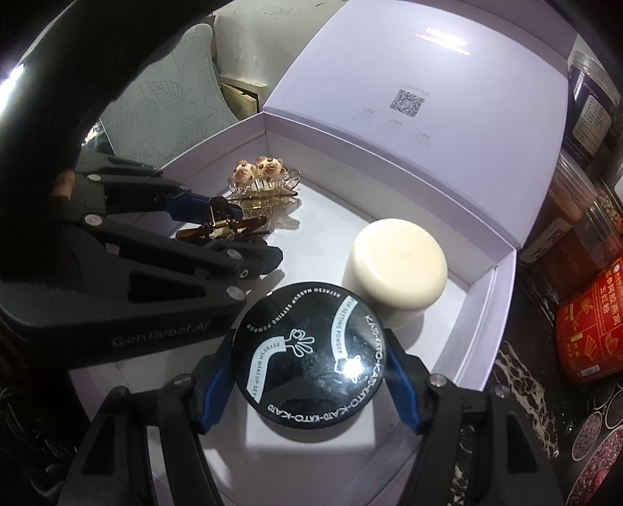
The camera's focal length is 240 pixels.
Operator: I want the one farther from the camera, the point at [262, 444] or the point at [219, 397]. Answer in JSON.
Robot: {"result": "point at [262, 444]"}
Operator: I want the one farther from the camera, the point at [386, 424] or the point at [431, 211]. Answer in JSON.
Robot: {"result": "point at [431, 211]"}
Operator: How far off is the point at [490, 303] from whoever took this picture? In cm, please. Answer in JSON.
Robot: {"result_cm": 10.9}
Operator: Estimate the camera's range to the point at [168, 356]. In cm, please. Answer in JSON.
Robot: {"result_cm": 12.8}
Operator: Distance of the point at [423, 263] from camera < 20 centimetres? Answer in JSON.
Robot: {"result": true}
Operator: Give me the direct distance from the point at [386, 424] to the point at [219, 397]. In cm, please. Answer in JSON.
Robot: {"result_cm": 9.6}
